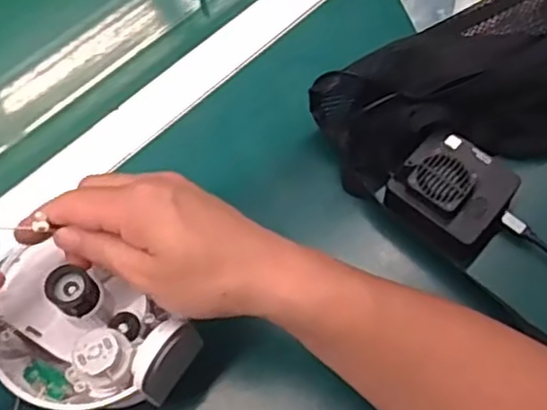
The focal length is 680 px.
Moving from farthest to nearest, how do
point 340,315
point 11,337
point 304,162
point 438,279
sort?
point 304,162 → point 438,279 → point 11,337 → point 340,315

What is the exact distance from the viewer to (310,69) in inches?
22.42

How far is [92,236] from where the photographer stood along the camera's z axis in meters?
0.377

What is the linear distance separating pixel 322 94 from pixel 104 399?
0.820 feet

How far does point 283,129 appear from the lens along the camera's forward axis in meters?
0.542

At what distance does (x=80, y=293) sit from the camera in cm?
38.8

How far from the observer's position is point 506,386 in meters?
0.365

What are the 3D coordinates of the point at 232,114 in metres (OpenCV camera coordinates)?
(-0.032, -0.073, 0.553)

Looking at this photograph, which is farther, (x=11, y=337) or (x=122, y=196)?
(x=11, y=337)

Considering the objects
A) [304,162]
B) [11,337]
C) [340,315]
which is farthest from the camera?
[304,162]

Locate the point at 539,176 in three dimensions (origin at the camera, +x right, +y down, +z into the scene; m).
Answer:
(0.204, -0.022, 0.507)

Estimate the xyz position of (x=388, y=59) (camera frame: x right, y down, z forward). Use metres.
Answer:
(0.084, -0.107, 0.491)

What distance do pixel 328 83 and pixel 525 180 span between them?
16.9 cm

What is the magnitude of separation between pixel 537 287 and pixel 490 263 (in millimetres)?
38

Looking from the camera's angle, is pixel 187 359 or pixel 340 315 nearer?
pixel 340 315

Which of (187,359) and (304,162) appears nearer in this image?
(187,359)

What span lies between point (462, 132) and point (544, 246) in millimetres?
103

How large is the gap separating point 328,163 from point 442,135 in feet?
0.295

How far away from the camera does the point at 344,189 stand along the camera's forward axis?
516mm

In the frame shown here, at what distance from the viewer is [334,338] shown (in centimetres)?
37.7

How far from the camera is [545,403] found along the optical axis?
0.362 metres

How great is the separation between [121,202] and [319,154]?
201 mm

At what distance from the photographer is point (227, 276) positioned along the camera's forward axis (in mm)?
354
